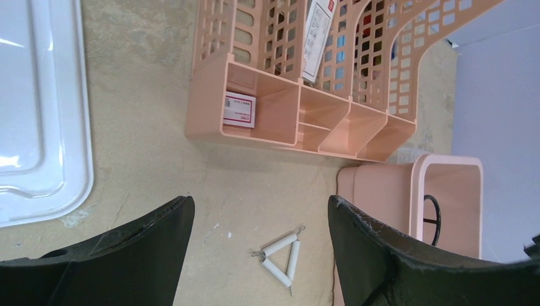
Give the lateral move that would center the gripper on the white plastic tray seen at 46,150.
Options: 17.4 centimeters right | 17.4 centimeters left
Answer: 17.4 centimeters left
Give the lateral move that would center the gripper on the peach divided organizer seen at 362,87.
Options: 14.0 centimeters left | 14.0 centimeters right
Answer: 14.0 centimeters right
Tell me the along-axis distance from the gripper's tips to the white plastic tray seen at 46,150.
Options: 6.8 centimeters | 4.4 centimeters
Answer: 6.8 centimeters
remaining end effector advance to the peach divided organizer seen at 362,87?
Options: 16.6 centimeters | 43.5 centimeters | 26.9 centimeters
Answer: 26.9 centimeters
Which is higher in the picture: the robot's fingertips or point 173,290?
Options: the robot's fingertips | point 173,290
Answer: the robot's fingertips
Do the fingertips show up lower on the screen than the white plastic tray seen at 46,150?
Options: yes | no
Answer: yes
